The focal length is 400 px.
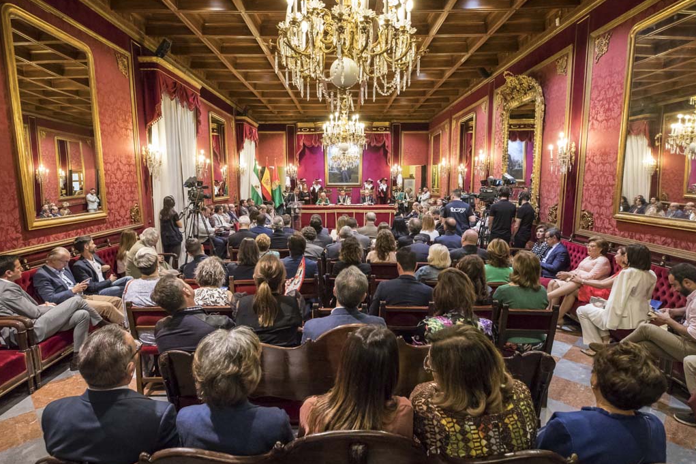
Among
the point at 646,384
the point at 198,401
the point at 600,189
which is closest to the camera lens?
the point at 646,384

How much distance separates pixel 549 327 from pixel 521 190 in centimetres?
583

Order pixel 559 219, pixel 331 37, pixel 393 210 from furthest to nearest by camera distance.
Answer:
pixel 393 210, pixel 559 219, pixel 331 37

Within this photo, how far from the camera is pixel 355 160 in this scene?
51.1 ft

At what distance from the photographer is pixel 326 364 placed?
2.10 m

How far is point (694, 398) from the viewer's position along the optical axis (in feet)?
8.21

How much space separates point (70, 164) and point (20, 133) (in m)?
0.84

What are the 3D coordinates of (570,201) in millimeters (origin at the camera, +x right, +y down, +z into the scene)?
(3250, -444, 5900)

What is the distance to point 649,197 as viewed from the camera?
4.35 m

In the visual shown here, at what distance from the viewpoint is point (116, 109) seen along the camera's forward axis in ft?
18.6

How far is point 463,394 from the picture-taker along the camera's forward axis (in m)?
1.29

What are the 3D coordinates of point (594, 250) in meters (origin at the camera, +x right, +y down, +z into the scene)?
(2.77, 0.21, 4.53)

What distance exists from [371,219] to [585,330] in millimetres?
3705

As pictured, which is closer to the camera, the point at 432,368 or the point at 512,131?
the point at 432,368

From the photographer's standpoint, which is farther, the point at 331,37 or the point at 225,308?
the point at 331,37

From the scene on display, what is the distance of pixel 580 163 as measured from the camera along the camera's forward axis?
18.6 feet

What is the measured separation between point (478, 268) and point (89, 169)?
4.88 metres

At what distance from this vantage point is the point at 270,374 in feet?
6.89

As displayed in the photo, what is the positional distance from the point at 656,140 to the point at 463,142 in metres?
7.26

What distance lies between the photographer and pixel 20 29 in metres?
4.00

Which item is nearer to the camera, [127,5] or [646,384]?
[646,384]

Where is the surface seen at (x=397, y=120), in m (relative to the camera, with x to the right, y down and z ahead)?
(1.86, -4.23, 15.36)

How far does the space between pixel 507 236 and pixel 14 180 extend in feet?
20.8
